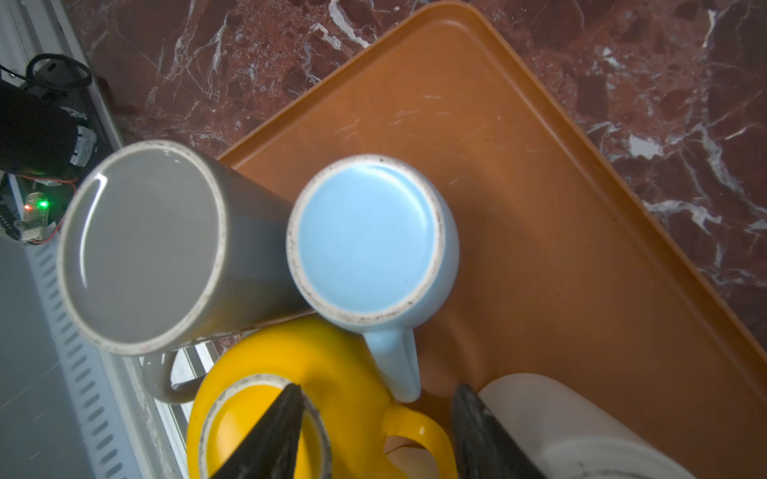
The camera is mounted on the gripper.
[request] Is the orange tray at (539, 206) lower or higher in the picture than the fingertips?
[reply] Higher
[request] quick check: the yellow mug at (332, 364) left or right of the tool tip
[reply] Left
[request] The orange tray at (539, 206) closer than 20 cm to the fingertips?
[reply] Yes
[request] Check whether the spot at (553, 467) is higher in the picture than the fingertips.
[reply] No
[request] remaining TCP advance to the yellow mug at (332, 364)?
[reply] 0.013 m
